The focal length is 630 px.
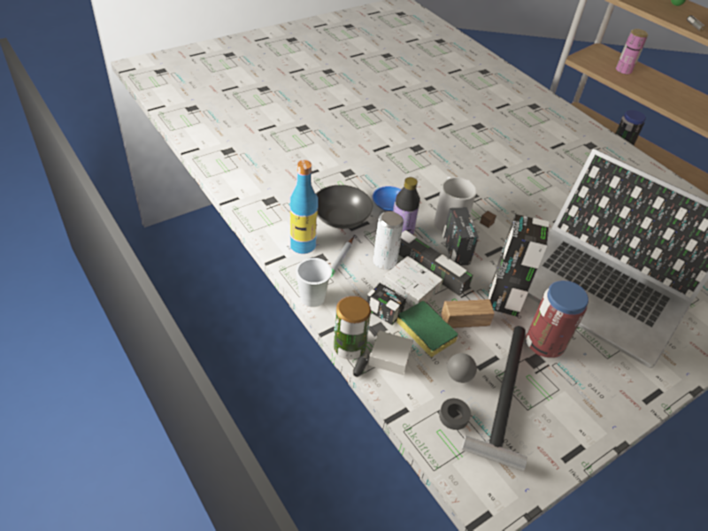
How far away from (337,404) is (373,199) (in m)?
0.73

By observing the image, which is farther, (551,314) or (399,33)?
(399,33)

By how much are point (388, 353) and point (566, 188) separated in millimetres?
765

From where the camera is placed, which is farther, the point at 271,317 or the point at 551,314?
the point at 271,317

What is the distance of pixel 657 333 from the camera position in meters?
1.33

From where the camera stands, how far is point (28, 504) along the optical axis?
1.68m

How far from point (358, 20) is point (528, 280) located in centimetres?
137.2

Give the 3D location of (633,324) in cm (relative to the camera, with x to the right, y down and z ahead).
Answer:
(59.3, 12.5, 134.4)

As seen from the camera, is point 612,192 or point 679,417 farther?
point 679,417

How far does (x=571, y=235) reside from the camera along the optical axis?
151.4cm

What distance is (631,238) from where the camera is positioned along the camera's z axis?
4.718ft

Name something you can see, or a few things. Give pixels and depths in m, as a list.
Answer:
- hammer (503, 412): 1.155 m
- box (390, 352): 1.221 m
- jar (557, 319): 1.192 m
- bottle (303, 211): 1.338 m

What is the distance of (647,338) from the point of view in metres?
1.32

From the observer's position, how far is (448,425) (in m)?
1.15

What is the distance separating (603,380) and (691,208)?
42.9 cm

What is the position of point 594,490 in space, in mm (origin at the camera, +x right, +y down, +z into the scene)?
(693, 650, 1826)

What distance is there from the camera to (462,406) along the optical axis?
116.5cm

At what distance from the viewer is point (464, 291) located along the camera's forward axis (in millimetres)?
1385
